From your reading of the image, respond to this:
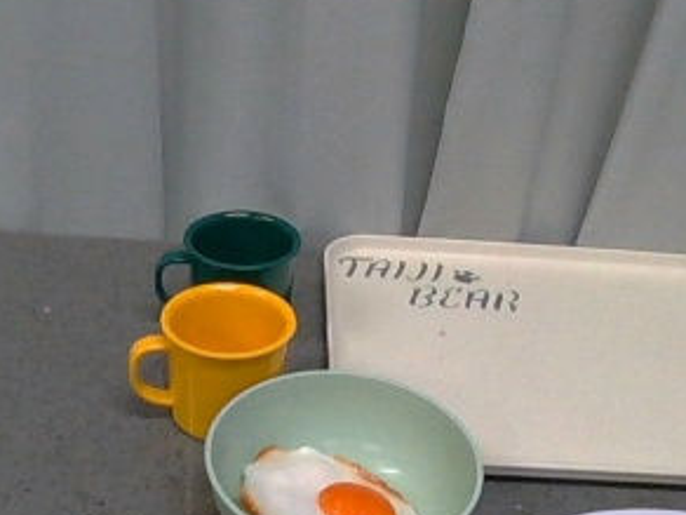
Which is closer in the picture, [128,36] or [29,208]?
[128,36]

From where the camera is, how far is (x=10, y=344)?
1.970 feet

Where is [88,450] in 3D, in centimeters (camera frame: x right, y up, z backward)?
(-14.4, -10.8, -51.3)

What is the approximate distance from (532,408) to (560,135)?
0.752 ft

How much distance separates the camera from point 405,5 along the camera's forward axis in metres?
0.658

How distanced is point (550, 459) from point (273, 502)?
183 millimetres

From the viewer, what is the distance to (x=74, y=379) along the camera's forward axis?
0.572 meters

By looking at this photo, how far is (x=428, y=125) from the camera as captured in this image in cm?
71.6

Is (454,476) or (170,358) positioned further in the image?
(170,358)

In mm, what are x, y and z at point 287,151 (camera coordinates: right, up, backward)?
(-43, 78, -716)

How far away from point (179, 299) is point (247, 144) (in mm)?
209

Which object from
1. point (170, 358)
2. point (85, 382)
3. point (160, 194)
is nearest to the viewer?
point (170, 358)

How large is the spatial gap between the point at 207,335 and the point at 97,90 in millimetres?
236

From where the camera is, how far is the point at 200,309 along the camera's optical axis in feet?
1.791

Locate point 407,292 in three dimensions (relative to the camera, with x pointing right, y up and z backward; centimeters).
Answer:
(4.7, -2.7, -70.1)

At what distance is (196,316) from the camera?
1.781 ft

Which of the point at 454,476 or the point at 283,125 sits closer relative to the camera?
the point at 454,476

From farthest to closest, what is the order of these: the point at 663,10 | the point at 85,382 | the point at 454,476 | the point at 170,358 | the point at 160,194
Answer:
the point at 160,194 > the point at 663,10 > the point at 85,382 > the point at 170,358 > the point at 454,476

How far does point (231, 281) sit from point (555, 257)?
29.8 centimetres

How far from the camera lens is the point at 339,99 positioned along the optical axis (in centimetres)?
69.0

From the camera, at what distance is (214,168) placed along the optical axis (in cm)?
72.3

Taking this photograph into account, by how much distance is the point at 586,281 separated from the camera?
0.746 metres

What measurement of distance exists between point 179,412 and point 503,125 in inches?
12.83
